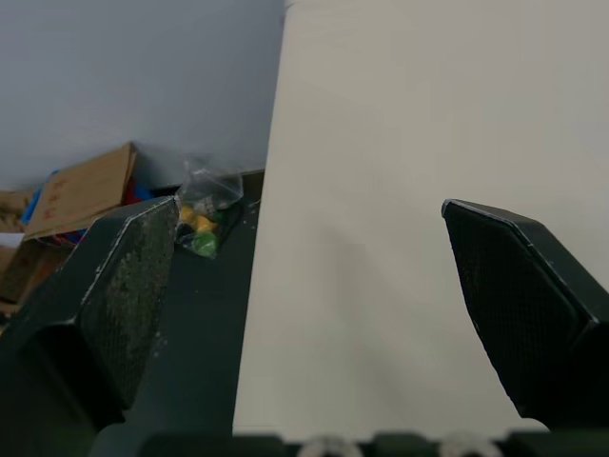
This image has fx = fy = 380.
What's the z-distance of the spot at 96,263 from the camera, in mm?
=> Roughly 61 millimeters from the viewpoint.
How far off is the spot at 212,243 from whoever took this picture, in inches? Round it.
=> About 37 inches from the camera.
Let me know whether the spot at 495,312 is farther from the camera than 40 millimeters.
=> yes
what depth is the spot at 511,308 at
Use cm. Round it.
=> Around 7 centimeters.
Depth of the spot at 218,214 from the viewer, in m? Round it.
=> Maybe 0.98 meters.
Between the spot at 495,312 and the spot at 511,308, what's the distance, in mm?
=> The distance is about 6 millimeters.
